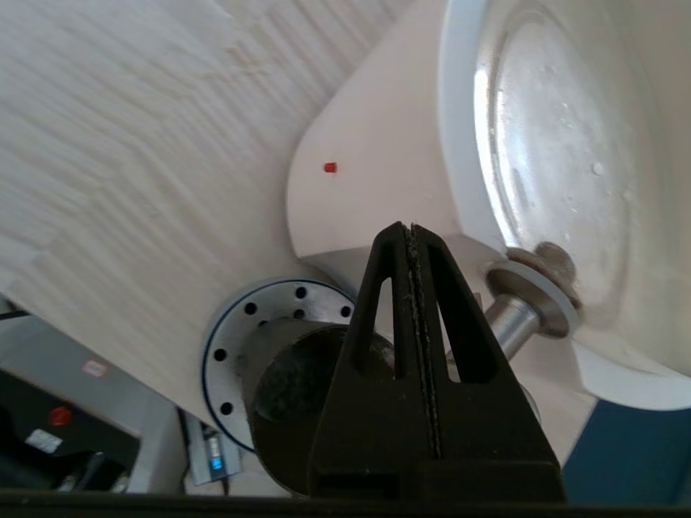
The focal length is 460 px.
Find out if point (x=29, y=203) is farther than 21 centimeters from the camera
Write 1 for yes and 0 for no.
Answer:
1
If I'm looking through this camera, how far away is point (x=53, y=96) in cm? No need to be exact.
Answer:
Roughly 31 centimeters.
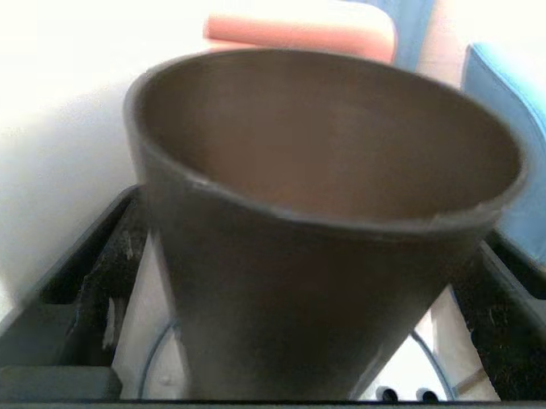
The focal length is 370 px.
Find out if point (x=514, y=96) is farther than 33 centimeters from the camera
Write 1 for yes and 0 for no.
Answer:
1
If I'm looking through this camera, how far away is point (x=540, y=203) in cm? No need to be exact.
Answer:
Roughly 58 centimeters.
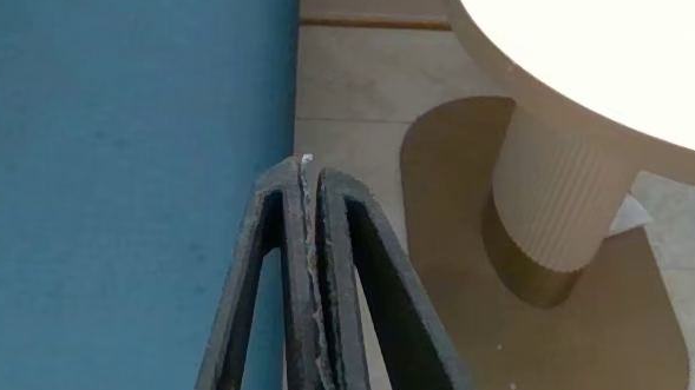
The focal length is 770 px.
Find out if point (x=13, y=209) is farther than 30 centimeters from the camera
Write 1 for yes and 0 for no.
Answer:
1
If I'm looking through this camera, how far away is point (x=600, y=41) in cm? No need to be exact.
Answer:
Roughly 43 centimeters.
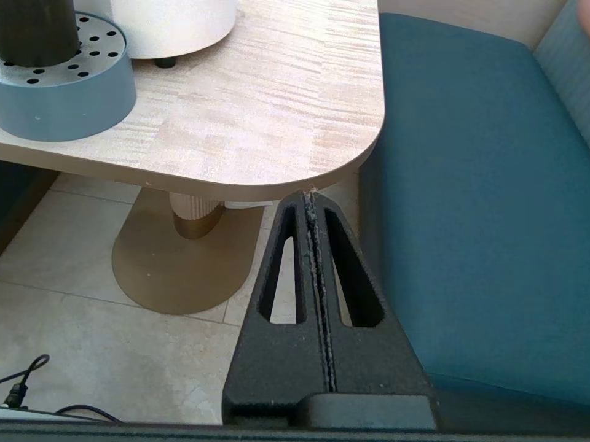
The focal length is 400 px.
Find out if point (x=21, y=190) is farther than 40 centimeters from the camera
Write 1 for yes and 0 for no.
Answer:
1
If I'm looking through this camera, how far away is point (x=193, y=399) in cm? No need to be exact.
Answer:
Roughly 87 centimeters.
